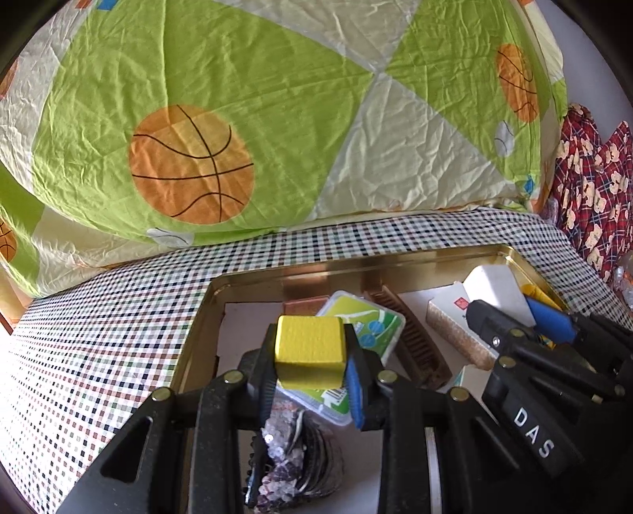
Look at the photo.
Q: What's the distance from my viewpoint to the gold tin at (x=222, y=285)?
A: Somewhere near 18.8 centimeters.
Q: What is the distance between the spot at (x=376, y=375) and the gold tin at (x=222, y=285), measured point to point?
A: approx 14.7 centimeters
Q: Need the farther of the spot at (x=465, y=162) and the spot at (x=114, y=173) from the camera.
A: The spot at (x=465, y=162) lies farther out.
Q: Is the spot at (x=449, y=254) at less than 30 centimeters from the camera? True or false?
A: true
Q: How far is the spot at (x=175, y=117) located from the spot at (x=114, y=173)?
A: Best guess: 10.8 centimeters.
